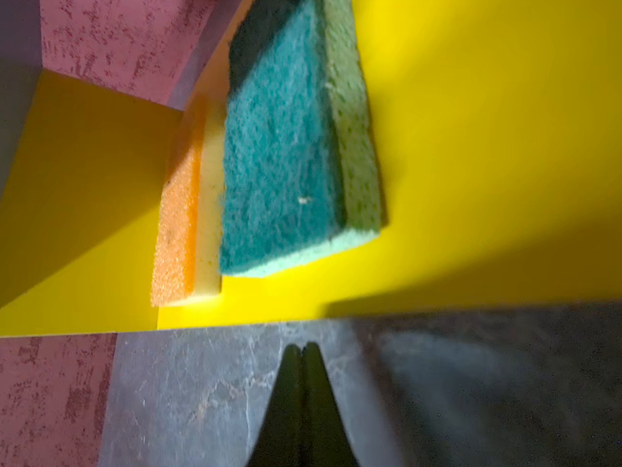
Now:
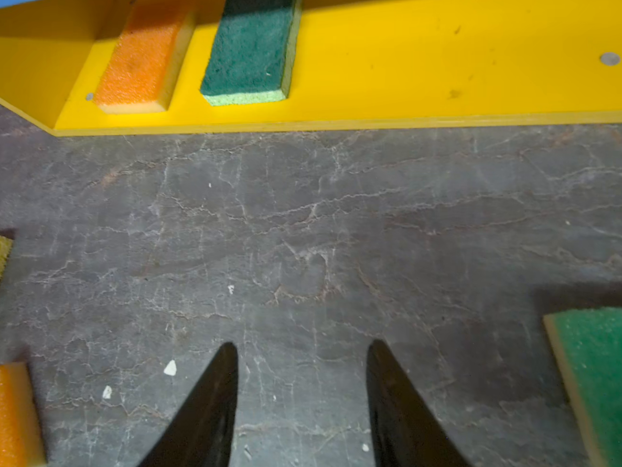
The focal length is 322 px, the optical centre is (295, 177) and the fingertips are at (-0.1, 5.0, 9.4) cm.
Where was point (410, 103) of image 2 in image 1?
out of view
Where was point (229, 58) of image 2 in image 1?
[244, 179]
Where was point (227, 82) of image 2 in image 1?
[246, 243]
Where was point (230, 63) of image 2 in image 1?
[246, 191]
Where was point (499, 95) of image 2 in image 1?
out of view
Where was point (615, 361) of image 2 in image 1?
out of view
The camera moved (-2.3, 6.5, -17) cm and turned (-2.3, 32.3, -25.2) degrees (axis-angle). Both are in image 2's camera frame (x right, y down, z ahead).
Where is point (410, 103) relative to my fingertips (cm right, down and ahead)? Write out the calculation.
In image 1: out of view, so can't triangulate
Estimated depth ≈ 22.3 cm
Right of the camera ≈ 8.0 cm
Down from the camera ≈ -4.8 cm
Offset = (right, down, depth) - fingertips = (8.0, -4.8, 22.3) - (-0.1, 5.0, 9.4) = (8.1, -9.8, 12.9) cm
Would the fingertips close on that exact spot? no
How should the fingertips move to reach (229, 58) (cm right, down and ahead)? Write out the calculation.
In image 1: (244, 179)
Lens distortion: small
Without the rotation = (244, 179) rotated by (2.3, -32.3, 25.2) degrees = (29, 88)
Disparity in x = 29 - 229 = -200 px
Pixels from centre = 29 - 295 = -266 px
Depth = (focal length · move right - pixels from centre · move ahead) / disparity = (322 · (-2.3) - (-266) · (-17)) / (-200) = (-740.6 - 4522) / (-200) = -5262.6 / (-200) = 26.3 cm
Right of the camera ≈ -5.5 cm
Down from the camera ≈ -9.1 cm
Offset = (right, down, depth) - fingertips = (-5.5, -9.1, 26.3) - (-0.1, 5.0, 9.4) = (-5.4, -14.1, 16.9) cm
Would the fingertips close on that exact spot? no
